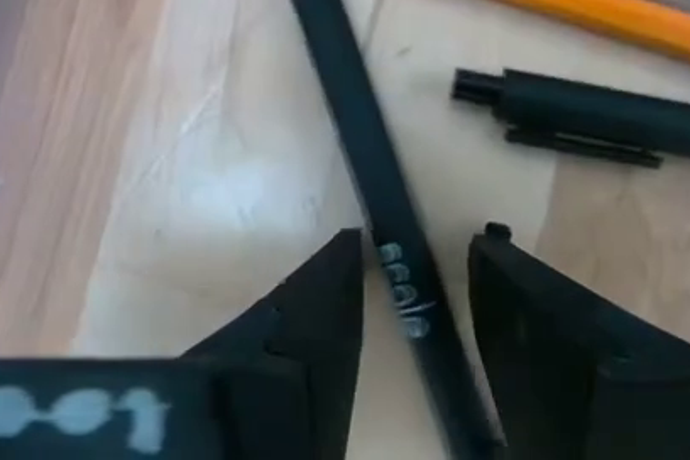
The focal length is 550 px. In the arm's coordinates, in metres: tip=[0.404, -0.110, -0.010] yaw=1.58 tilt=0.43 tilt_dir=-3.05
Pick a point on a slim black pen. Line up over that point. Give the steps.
Slim black pen: pixel (366, 181)
Spot straight below the gripper: (421, 256)
Offset right in the picture ~ -0.011 m
Offset up in the picture ~ 0.014 m
Picture right, in the arm's axes = (cos(yaw), sin(yaw)) = (cos(1.58), sin(1.58)) = (-0.009, 1.000)
Picture up, in the arm's axes = (-sin(yaw), cos(yaw)) = (-1.000, -0.009)
Move = offset right * picture right + offset up * picture up = -0.011 * (-0.009, 1.000) + 0.014 * (-1.000, -0.009) = (-0.014, -0.011) m
Target = tip + move = (0.404, -0.110) + (-0.014, -0.011) = (0.390, -0.121) m
Distance to move = sqrt((-0.014)**2 + (-0.011)**2) = 0.018 m
Lined up to begin with (within 0.02 m)? 0.018 < 0.02, so yes
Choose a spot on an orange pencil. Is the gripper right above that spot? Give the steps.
Orange pencil: pixel (536, 2)
Spot straight below the gripper: (421, 256)
Offset right in the picture ~ 0.021 m
Offset up in the picture ~ 0.047 m
Picture right, in the arm's axes = (cos(yaw), sin(yaw)) = (cos(1.58), sin(1.58)) = (-0.009, 1.000)
Picture up, in the arm's axes = (-sin(yaw), cos(yaw)) = (-1.000, -0.009)
Move = offset right * picture right + offset up * picture up = 0.021 * (-0.009, 1.000) + 0.047 * (-1.000, -0.009) = (-0.047, 0.021) m
Target = tip + move = (0.404, -0.110) + (-0.047, 0.021) = (0.357, -0.089) m
Distance to move = sqrt((-0.047)**2 + 0.021**2) = 0.051 m
Lined up (within 0.02 m)? 0.051 >= 0.02, so no
